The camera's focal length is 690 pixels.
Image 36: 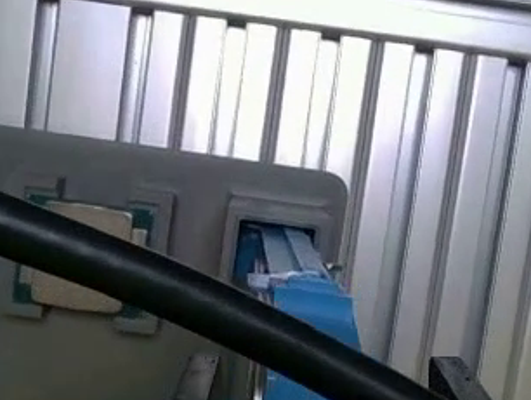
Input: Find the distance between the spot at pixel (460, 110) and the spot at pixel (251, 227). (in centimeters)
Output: The spot at pixel (251, 227) lies at a distance from the spot at pixel (460, 110) of about 10.7 cm.
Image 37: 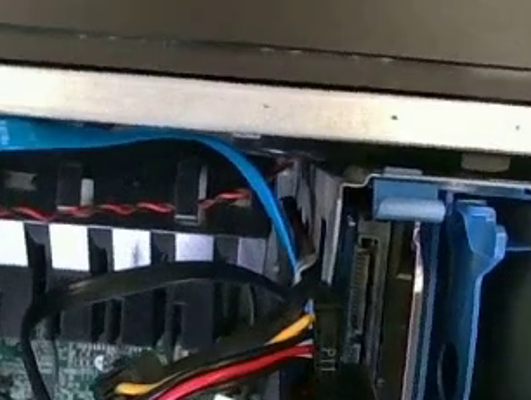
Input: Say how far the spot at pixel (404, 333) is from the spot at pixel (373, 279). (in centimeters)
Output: The direct distance between the spot at pixel (404, 333) and the spot at pixel (373, 279) works out to 1.7 cm.
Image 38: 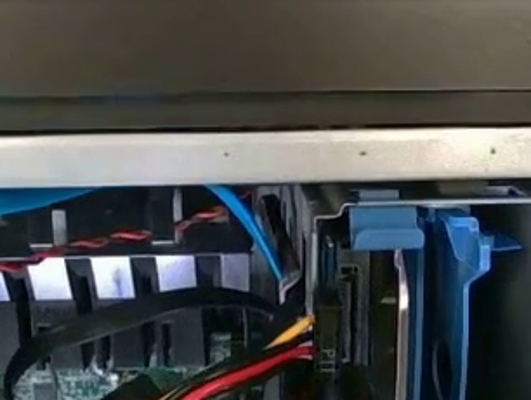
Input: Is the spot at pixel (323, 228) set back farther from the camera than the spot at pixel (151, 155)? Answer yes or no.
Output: yes
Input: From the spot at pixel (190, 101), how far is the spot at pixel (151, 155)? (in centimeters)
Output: From the spot at pixel (190, 101) to the spot at pixel (151, 155) it is 1.4 cm.
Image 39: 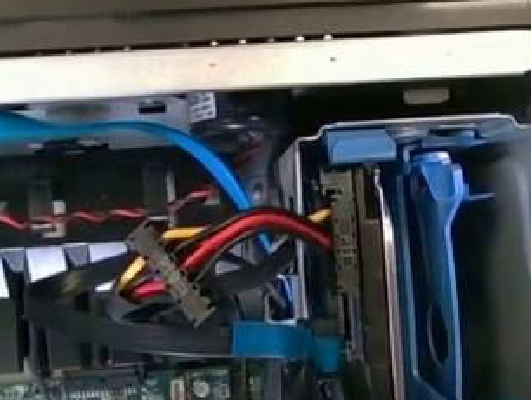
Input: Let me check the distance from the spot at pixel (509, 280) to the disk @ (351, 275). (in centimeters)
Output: The spot at pixel (509, 280) and the disk @ (351, 275) sit about 7.3 cm from each other.
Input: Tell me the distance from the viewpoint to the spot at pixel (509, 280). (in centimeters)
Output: Relative to the camera, the spot at pixel (509, 280) sits at a depth of 21.9 cm.
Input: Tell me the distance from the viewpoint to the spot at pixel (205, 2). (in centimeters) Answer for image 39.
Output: The camera is separated from the spot at pixel (205, 2) by 16.1 cm.
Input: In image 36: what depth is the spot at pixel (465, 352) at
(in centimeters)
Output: The z-distance from the camera to the spot at pixel (465, 352) is 29.7 cm.
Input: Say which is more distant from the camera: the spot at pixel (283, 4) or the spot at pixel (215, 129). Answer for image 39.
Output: Between the spot at pixel (283, 4) and the spot at pixel (215, 129), the one lying at greater depth is the spot at pixel (215, 129).
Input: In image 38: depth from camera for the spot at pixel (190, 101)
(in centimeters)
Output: The spot at pixel (190, 101) has a depth from the camera of 14.1 cm.
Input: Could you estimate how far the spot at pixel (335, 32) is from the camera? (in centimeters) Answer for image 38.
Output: The distance from the camera to the spot at pixel (335, 32) is 13.9 cm.
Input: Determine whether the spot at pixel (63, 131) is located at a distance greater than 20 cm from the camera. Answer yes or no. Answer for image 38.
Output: no
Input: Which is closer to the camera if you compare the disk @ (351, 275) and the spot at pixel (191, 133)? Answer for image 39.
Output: Looking at the disk @ (351, 275) and the spot at pixel (191, 133), the camera sits closer to the disk @ (351, 275).
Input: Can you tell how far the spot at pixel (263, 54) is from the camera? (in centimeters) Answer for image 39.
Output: Relative to the camera, the spot at pixel (263, 54) sits at a depth of 16.2 cm.
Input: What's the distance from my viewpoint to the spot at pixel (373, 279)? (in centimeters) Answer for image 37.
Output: Seen from the camera, the spot at pixel (373, 279) lies at a depth of 17.5 cm.
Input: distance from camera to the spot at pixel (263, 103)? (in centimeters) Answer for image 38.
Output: The range from the camera to the spot at pixel (263, 103) is 14.1 cm.
